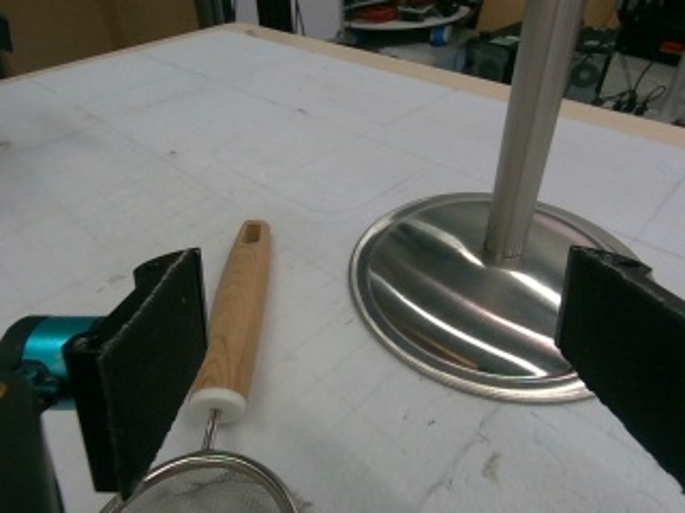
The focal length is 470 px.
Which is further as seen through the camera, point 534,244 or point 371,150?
point 371,150

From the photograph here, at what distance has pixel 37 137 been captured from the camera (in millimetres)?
393

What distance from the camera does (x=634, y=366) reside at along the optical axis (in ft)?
0.241

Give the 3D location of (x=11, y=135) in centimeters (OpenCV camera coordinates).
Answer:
(-29.0, -10.6, 39.8)

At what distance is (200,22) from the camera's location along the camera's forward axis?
1.922m

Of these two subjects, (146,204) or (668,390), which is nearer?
(668,390)

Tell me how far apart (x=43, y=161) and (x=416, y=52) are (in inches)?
96.58

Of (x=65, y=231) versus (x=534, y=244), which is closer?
(x=534, y=244)

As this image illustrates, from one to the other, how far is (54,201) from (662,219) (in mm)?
375

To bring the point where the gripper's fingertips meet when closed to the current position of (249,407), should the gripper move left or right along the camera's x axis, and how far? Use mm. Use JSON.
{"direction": "left", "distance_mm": 42}

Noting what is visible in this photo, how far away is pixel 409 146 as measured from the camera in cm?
34.2

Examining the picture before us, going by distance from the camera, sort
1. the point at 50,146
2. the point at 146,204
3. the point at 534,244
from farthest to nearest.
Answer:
the point at 50,146 → the point at 146,204 → the point at 534,244

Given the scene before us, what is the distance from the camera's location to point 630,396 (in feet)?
0.246

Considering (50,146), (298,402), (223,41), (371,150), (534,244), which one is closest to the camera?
(298,402)

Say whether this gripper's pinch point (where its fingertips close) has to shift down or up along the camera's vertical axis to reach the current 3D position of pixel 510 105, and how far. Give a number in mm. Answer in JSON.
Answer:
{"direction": "up", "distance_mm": 66}

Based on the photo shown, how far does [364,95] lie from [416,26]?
7.976ft

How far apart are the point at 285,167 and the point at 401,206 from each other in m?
0.095

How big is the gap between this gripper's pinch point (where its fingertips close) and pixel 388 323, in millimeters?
96

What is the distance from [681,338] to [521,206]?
146 millimetres

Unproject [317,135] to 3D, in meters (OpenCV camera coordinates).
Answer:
(-0.019, -0.095, 0.365)

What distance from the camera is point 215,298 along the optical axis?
21.4cm

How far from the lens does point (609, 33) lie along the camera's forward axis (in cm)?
157.0

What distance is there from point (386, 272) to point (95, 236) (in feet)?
0.578

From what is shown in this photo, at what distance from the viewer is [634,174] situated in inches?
11.73

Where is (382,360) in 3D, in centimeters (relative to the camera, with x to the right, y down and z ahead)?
(1.6, 4.3, 19.3)

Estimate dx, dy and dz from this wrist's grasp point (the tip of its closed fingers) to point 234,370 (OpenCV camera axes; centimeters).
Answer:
(-4.7, 3.7, 6.2)

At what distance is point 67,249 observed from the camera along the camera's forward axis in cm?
26.5
